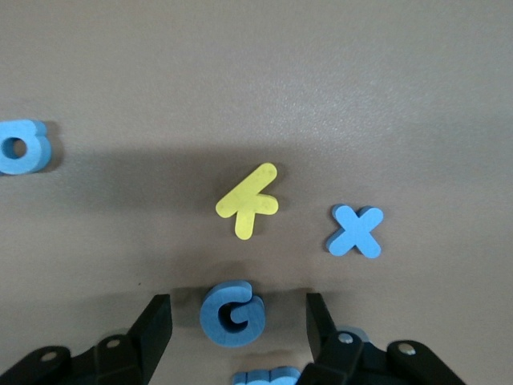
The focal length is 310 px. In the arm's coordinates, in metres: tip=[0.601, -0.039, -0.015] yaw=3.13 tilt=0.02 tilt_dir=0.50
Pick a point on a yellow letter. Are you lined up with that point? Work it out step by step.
Yellow letter: pixel (249, 201)
Spot straight below the gripper: (237, 306)
Offset right in the image ≈ 0.008 m
Offset up in the image ≈ 0.058 m
Image right, in the arm's axes = (cos(yaw), sin(yaw)) = (cos(3.13), sin(3.13)) = (-1.000, 0.012)
Image up, in the arm's axes = (-sin(yaw), cos(yaw)) = (-0.012, -1.000)
Move = offset right × image right + offset up × image up = 0.008 × (-1.000, 0.012) + 0.058 × (-0.012, -1.000) = (-0.009, -0.058) m
New position = tip + move = (0.601, -0.039) + (-0.009, -0.058) = (0.592, -0.097) m
Length of the move = √((-0.009)² + (-0.058)²) = 0.059 m
Lined up (within 0.02 m)? 0.059 ≥ 0.02, so no
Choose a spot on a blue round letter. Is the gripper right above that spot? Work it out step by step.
Blue round letter: pixel (20, 146)
Spot straight below the gripper: (237, 306)
Offset right in the image ≈ -0.099 m
Offset up in the image ≈ 0.085 m
Image right, in the arm's axes = (cos(yaw), sin(yaw)) = (cos(3.13), sin(3.13)) = (-1.000, 0.012)
Image up, in the arm's axes = (-sin(yaw), cos(yaw)) = (-0.012, -1.000)
Move = offset right × image right + offset up × image up = -0.099 × (-1.000, 0.012) + 0.085 × (-0.012, -1.000) = (0.098, -0.086) m
New position = tip + move = (0.601, -0.039) + (0.098, -0.086) = (0.699, -0.125) m
Length of the move = √(0.098² + (-0.086)²) = 0.130 m
Lined up (within 0.02 m)? 0.130 ≥ 0.02, so no
